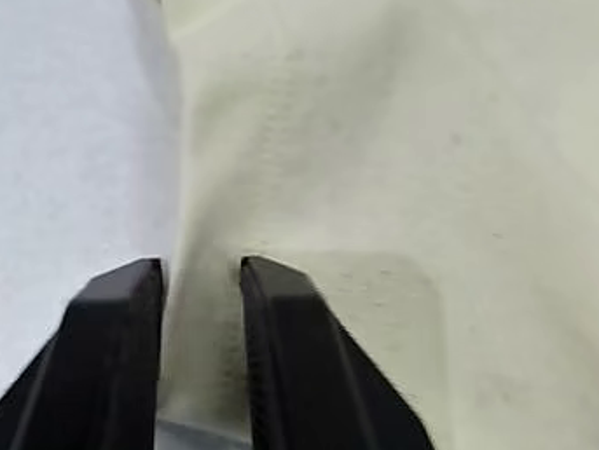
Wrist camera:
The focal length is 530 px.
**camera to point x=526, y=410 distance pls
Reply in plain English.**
That's 9.6 cm.

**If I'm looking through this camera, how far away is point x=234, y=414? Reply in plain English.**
9.0 cm from the camera.

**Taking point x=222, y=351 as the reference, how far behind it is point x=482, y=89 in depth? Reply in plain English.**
Just about 2.2 cm.

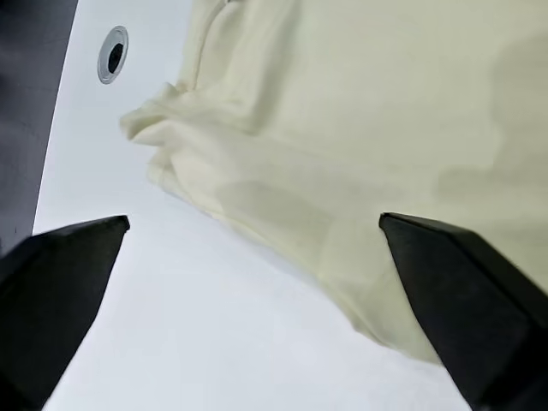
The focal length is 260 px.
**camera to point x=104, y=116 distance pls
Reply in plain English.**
That's 31.3 cm.

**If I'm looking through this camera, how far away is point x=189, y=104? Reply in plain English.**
22.1 cm from the camera.

